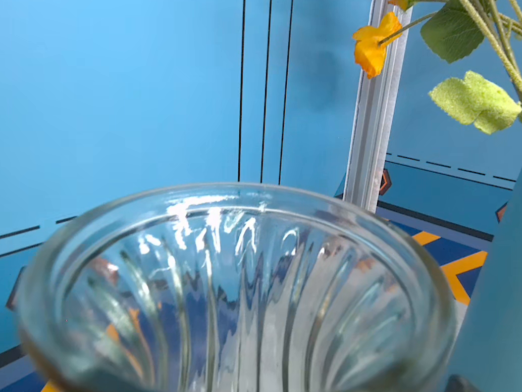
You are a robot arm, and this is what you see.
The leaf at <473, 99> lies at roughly 220 millimetres from the camera.
